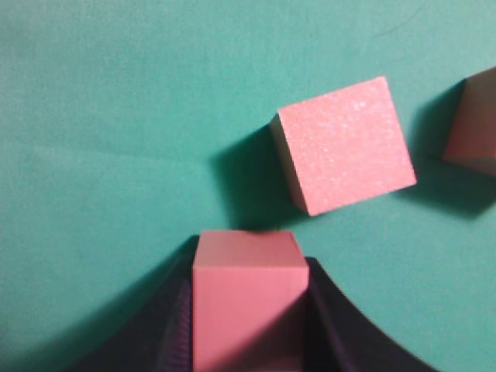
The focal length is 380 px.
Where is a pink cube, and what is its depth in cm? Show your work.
Position in the image: (470, 147)
Endpoints: (469, 77), (469, 167)
Size in pixels = 167 - 77 = 90 px
Real size: about 3.1 cm
Depth = focal length * real size / size in pixels = 380 * 3.1 / 90 = 13.1 cm
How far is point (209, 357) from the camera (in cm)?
10.0
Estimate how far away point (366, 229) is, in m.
0.135
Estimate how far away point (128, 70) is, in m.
0.134
